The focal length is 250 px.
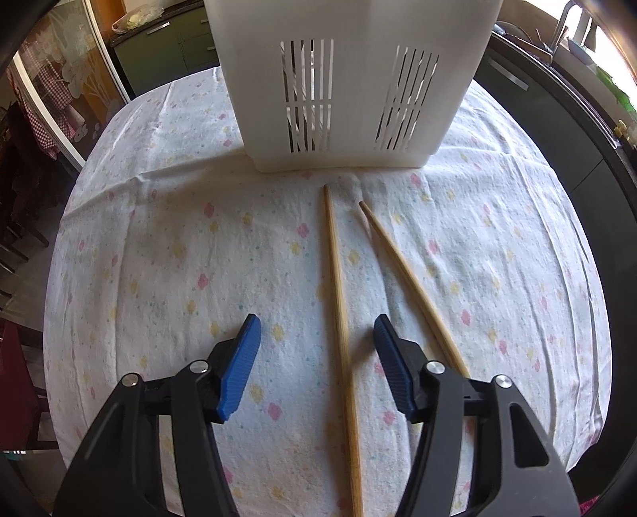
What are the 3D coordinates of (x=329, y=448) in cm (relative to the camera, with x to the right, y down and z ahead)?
(0.7, 9.8, 10.0)

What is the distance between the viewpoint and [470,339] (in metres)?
0.121

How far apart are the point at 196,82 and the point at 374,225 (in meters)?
0.309

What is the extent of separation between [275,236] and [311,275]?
3.2 cm

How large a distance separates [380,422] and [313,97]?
0.174 m

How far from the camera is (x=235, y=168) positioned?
0.166m

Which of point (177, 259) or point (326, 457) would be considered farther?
point (177, 259)

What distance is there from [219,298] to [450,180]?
181 mm

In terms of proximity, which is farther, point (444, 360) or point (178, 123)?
point (178, 123)

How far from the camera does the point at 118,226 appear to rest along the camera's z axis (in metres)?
0.150

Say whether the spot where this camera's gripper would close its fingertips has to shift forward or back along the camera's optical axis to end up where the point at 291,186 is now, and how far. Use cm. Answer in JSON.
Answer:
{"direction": "forward", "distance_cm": 2.7}

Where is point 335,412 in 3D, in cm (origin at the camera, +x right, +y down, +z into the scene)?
(1.0, 7.8, 10.8)

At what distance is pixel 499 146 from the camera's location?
189mm

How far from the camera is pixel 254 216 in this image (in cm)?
15.0

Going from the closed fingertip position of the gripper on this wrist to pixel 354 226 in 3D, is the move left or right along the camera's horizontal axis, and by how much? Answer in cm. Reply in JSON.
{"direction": "right", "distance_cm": 2.3}

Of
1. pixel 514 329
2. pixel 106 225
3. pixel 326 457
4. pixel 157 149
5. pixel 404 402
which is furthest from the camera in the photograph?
pixel 157 149

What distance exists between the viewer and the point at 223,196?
0.513ft

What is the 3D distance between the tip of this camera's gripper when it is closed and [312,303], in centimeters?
1.2

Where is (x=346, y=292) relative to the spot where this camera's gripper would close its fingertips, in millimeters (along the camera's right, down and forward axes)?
(17, -17, 1)

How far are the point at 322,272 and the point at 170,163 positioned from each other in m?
0.162

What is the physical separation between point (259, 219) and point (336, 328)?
0.264 ft

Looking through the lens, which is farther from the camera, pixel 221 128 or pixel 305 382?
pixel 221 128

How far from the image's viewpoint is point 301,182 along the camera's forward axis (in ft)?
0.519

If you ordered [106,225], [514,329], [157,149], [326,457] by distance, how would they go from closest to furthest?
[326,457]
[514,329]
[106,225]
[157,149]

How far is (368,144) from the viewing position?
0.142 meters

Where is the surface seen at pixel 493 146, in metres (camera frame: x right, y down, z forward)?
(0.185, -0.119, 0.186)

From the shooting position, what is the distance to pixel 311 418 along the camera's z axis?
0.107 meters
